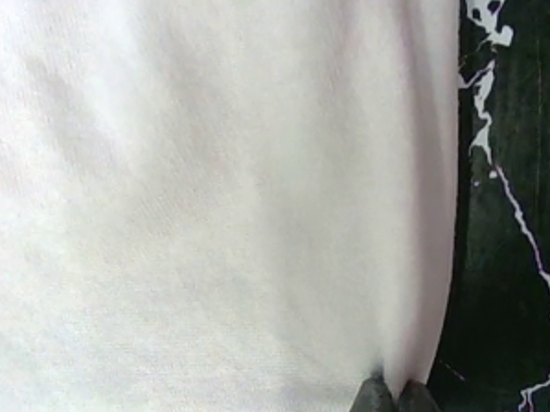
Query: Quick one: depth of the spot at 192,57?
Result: 141 mm
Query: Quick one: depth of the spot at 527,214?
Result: 128 mm
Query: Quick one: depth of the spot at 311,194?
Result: 139 mm
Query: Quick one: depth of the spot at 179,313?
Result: 154 mm
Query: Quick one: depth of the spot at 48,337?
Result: 167 mm
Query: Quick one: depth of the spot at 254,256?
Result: 146 mm
